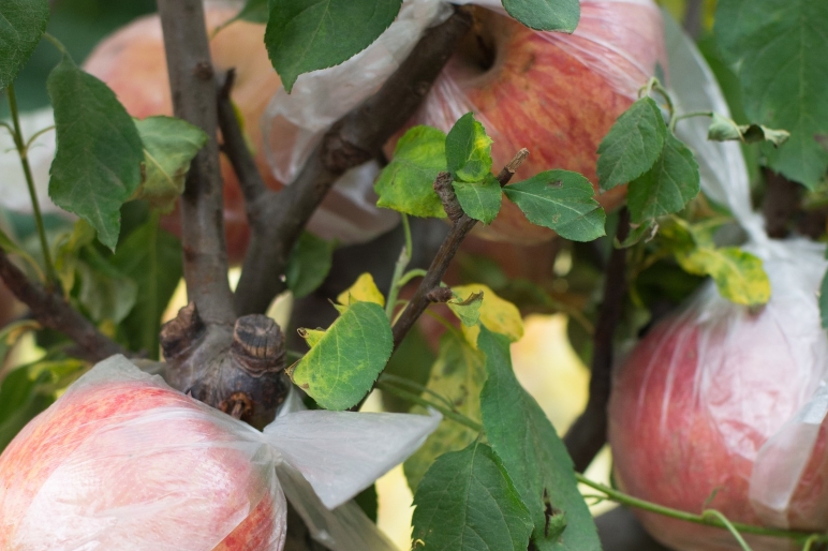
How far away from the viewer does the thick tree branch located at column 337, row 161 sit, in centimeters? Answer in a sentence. In this image, the depth of the thick tree branch located at column 337, row 161 is roughly 51.3 centimeters.
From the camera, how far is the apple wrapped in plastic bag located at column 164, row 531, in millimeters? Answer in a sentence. From the lens, the apple wrapped in plastic bag located at column 164, row 531 is about 440 millimeters away.
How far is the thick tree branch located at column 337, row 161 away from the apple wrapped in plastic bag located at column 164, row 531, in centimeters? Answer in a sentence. The vector from the thick tree branch located at column 337, row 161 to the apple wrapped in plastic bag located at column 164, row 531 has a length of 12.6 centimeters.
